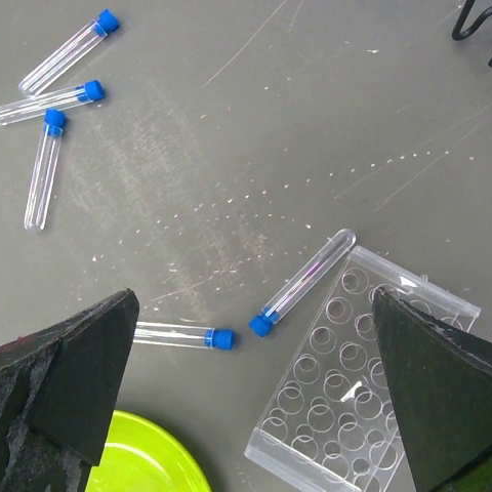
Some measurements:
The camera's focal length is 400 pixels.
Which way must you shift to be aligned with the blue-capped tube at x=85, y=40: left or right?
Left
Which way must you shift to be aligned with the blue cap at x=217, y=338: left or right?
Left
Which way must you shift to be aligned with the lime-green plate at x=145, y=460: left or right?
Left
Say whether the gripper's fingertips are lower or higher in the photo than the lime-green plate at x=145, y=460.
Higher
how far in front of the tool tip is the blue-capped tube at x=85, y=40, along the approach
About 23.1 cm
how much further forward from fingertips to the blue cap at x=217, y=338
About 3.9 cm
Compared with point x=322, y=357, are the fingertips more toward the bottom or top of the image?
Top
